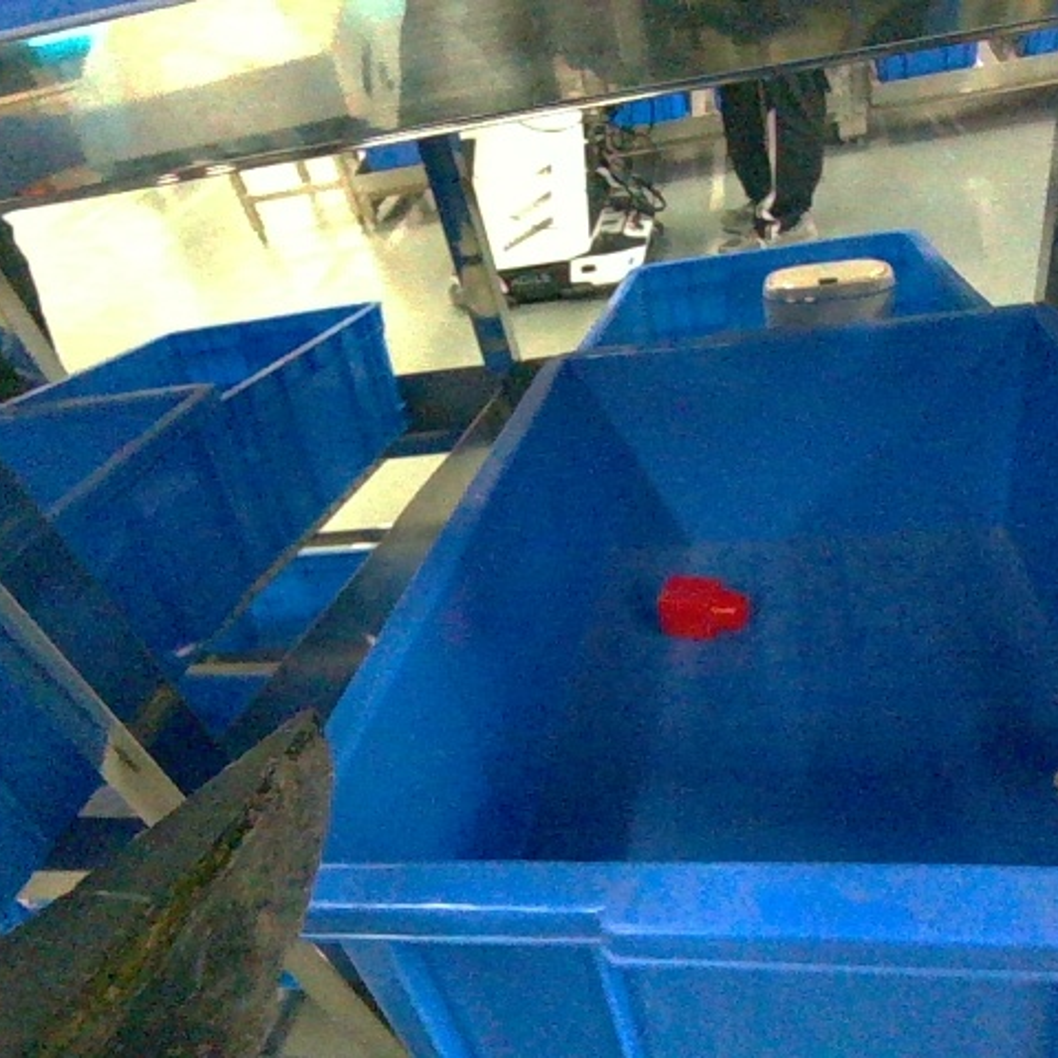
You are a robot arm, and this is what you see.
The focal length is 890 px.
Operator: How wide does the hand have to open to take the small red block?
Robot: About 0.046 meters.
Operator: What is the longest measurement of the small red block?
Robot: I make the small red block about 0.068 meters.
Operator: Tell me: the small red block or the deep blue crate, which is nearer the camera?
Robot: The deep blue crate is nearer the lens.
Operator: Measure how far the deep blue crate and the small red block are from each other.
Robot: Estimated: 0.397 meters.
